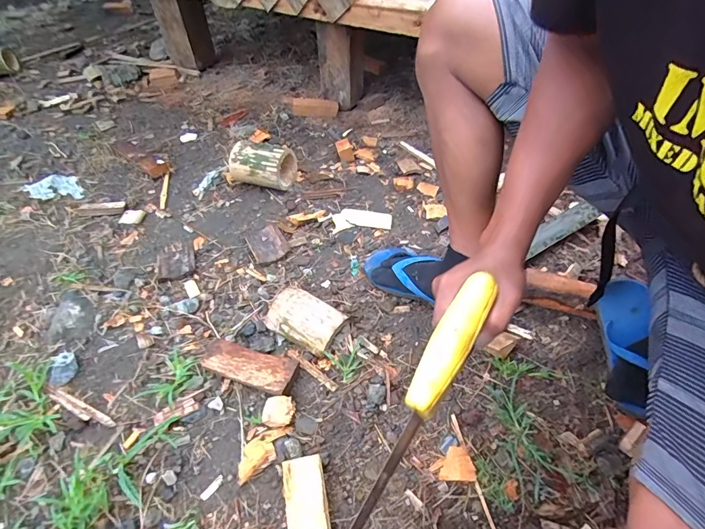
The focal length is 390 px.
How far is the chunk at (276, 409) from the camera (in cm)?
58.1
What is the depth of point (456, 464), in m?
0.529
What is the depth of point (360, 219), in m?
0.872
